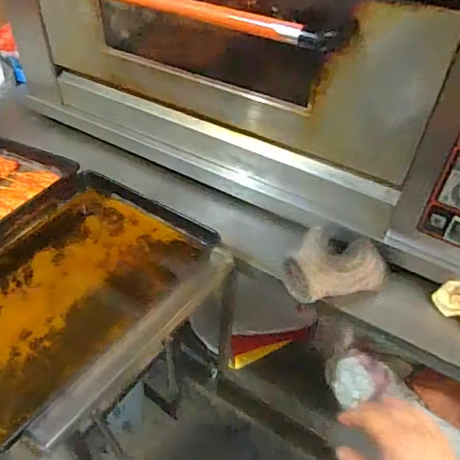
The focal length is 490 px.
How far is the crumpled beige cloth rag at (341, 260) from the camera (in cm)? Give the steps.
Opposite edges: (282, 265), (386, 265)
True size ≈ 20.7 cm
Size in pixels = 386 - 282 = 104 px
Distance from the camera = focal length × true size / size in pixels = 490 × 20.7 / 104 = 97.5 cm
